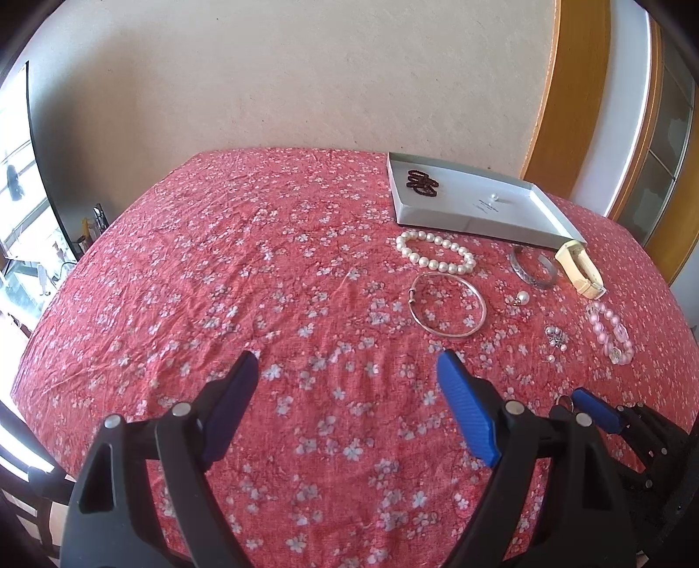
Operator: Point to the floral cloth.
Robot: x=219, y=263
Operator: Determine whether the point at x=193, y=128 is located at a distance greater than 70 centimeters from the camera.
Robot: No
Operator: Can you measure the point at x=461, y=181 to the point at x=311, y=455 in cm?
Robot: Approx. 44.6 centimeters
